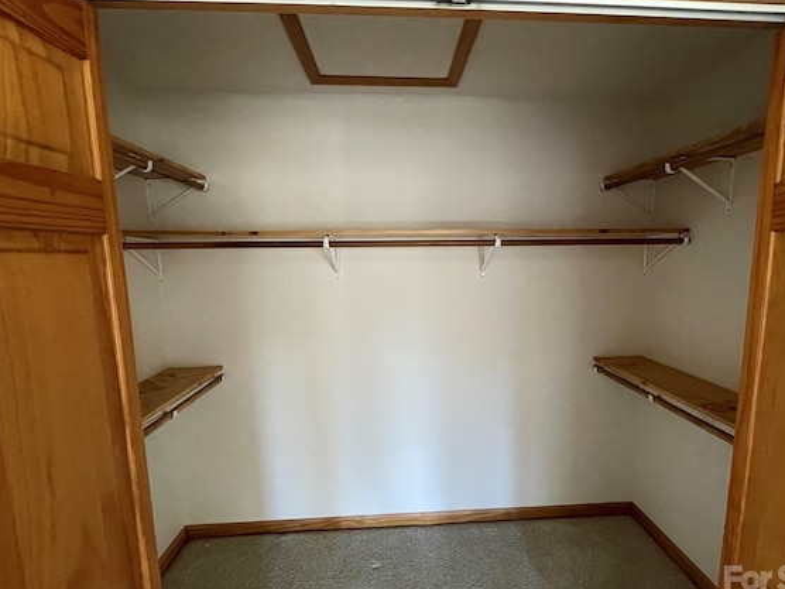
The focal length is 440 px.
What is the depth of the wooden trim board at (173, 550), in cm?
228.9
